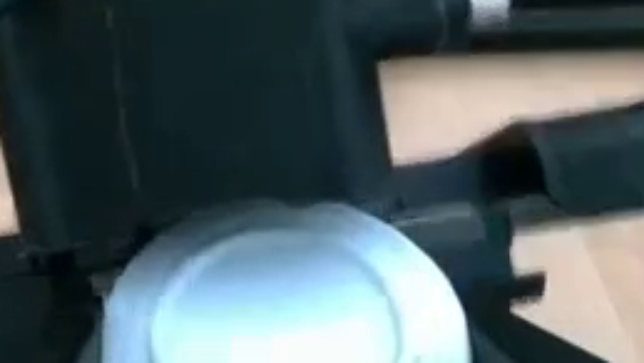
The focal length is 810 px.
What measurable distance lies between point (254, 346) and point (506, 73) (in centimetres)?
46.6

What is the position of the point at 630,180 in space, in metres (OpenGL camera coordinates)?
(0.054, 0.000, -0.153)

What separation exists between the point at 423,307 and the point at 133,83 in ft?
0.148

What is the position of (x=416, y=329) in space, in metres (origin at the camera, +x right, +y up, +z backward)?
(0.010, -0.017, -0.095)

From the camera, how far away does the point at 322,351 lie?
9.2 centimetres

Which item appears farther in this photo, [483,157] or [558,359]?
[483,157]

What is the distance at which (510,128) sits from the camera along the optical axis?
0.526 ft

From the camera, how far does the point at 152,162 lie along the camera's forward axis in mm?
102

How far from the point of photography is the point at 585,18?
55.8cm

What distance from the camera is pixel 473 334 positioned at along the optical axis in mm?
96

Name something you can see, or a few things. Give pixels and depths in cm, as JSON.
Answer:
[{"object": "flat silver metal lid", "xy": [284, 349], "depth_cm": 9.2}]

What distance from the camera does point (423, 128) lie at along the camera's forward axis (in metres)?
0.488

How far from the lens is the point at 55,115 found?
10.1cm

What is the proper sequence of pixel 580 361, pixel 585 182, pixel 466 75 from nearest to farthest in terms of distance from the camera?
pixel 580 361 → pixel 585 182 → pixel 466 75

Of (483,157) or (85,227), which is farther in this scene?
(483,157)

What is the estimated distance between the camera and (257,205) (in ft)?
0.342

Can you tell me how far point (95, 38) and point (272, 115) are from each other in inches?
0.96
